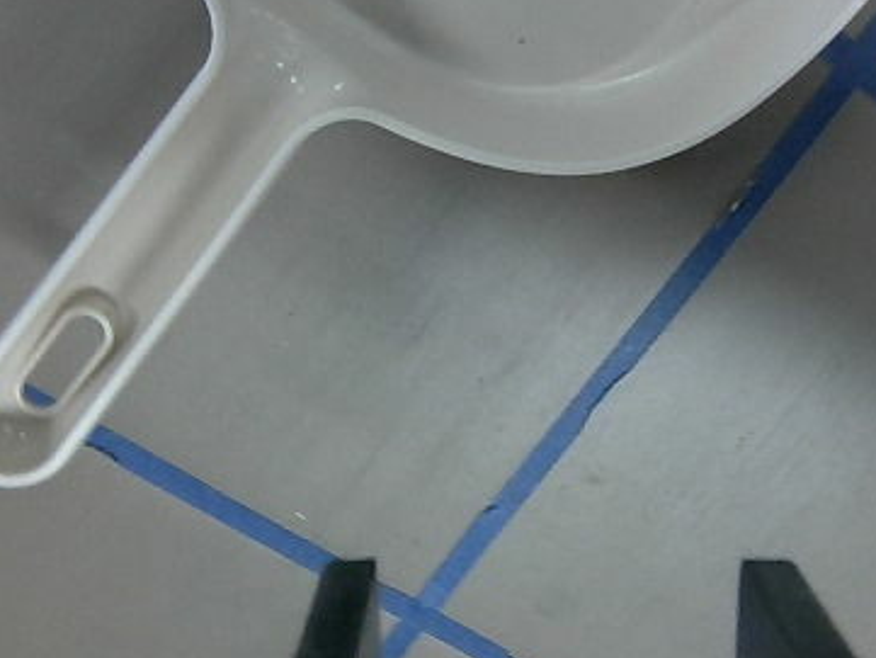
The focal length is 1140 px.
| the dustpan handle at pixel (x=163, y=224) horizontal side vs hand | Left |
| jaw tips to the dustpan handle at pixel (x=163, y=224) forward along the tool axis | 14.6 centimeters |
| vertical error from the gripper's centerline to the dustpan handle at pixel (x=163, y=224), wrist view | 3.7 centimeters up |
